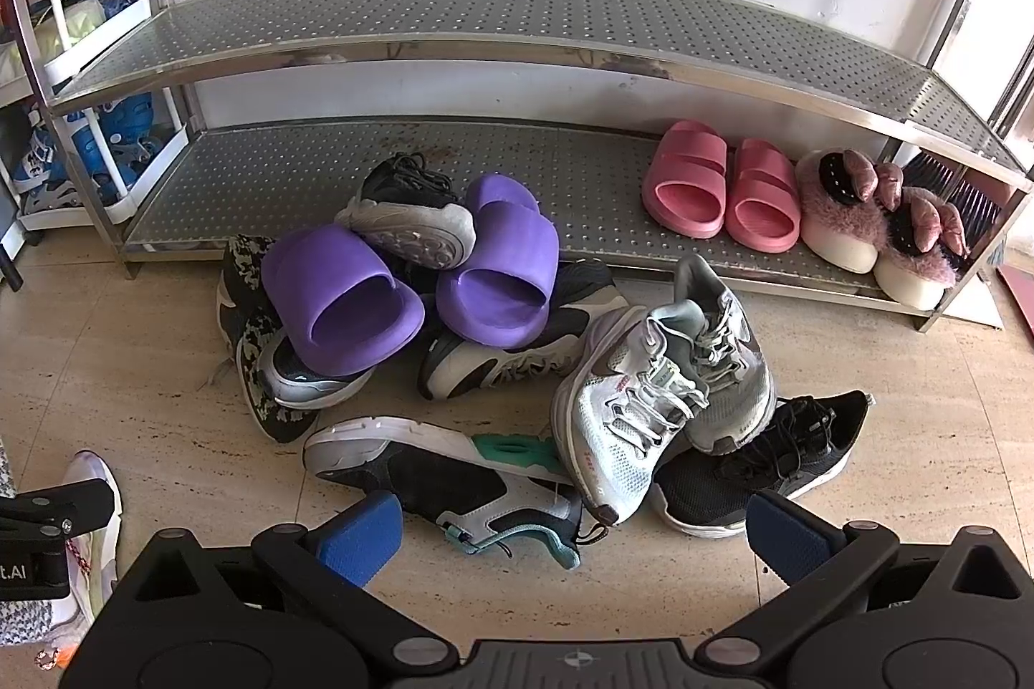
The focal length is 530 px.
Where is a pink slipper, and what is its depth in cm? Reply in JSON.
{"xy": [682, 189], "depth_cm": 64.2}
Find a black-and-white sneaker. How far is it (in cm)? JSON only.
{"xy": [456, 367], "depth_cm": 46.3}
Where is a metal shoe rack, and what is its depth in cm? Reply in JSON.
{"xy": [272, 180], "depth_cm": 62.6}
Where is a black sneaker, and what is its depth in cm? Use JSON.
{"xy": [702, 493], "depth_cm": 45.9}
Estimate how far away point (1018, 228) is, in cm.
87.3
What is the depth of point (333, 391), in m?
0.449
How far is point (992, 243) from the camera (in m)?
0.542
